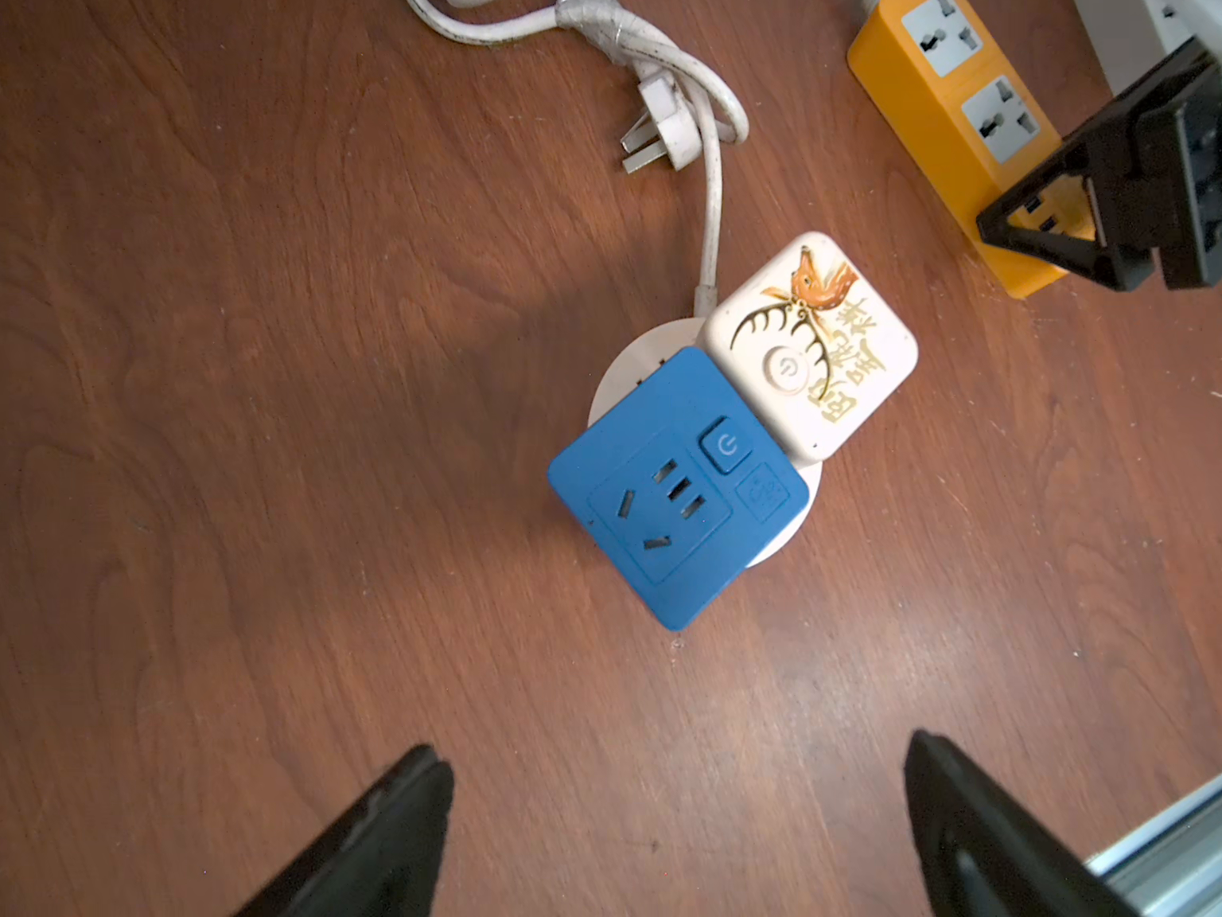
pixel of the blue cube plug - x=676, y=491
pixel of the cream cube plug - x=812, y=345
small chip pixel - No small chip in this image.
